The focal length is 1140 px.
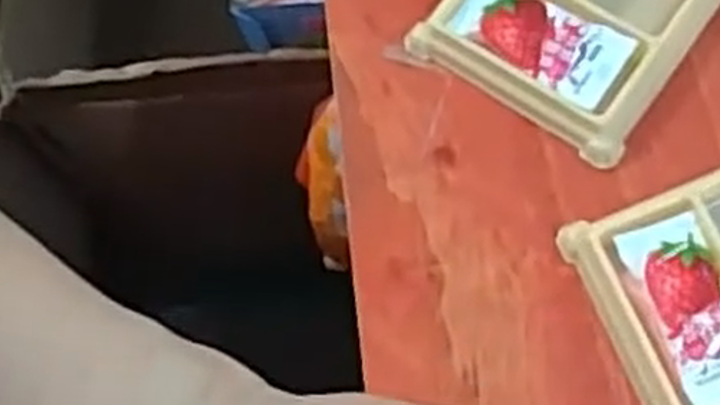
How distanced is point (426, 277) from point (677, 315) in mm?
77

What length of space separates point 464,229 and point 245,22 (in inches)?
15.71

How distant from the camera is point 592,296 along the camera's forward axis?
0.341 meters

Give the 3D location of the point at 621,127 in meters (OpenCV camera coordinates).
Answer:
(0.083, -0.024, 0.353)

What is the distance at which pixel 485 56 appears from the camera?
0.367 metres

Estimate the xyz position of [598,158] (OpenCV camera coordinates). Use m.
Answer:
(0.076, -0.014, 0.359)

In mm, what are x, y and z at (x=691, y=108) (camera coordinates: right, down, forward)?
(108, -30, 361)

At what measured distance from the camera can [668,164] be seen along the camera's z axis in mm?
358

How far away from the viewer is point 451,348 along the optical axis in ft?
1.133

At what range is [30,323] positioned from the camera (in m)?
0.320

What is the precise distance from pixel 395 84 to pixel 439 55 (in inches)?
0.68

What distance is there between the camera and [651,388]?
32.5 centimetres

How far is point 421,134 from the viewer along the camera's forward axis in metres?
0.371

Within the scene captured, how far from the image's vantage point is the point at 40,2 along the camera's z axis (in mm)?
1098

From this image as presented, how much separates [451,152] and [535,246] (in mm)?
41

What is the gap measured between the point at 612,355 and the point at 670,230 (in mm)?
42

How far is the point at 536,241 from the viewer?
1.161 ft
